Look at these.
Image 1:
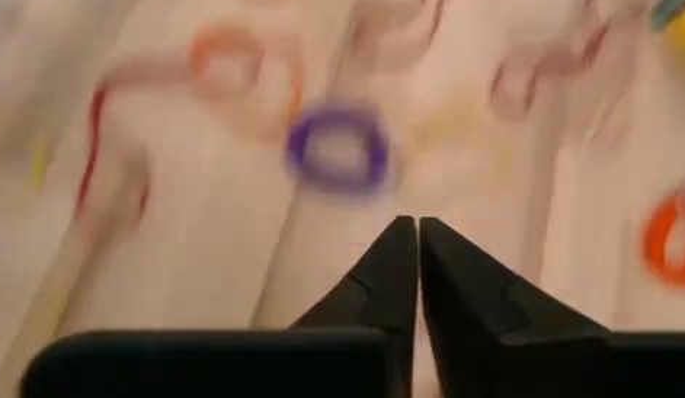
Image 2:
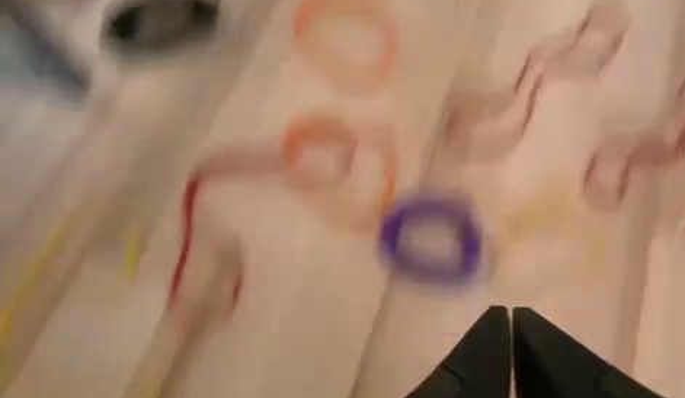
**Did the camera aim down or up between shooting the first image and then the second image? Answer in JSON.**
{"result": "up"}

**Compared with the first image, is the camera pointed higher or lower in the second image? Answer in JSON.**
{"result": "higher"}

